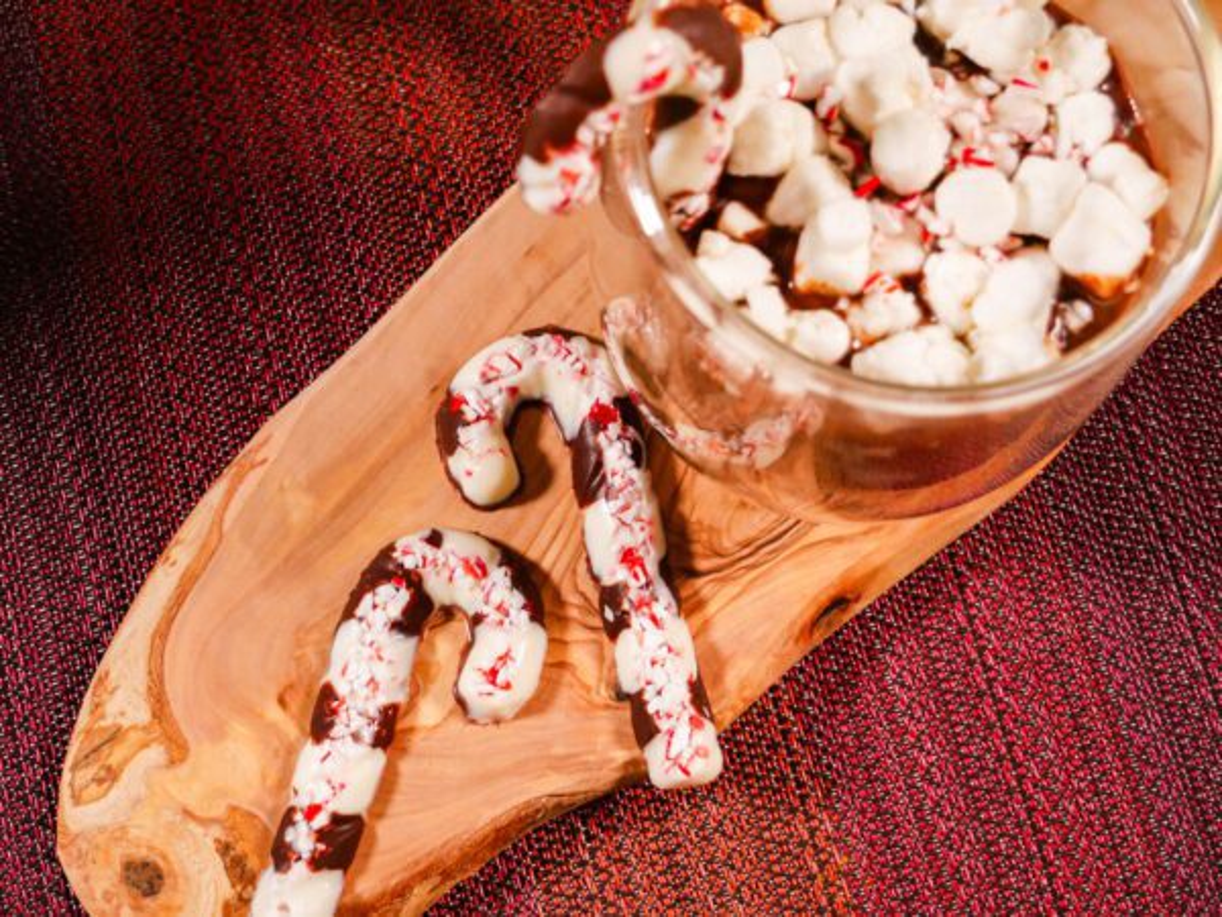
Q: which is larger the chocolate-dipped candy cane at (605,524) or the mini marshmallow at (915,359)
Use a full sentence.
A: When sizing up the chocolate-dipped candy cane at (605,524) and the mini marshmallow at (915,359), the larger one is the chocolate-dipped candy cane.
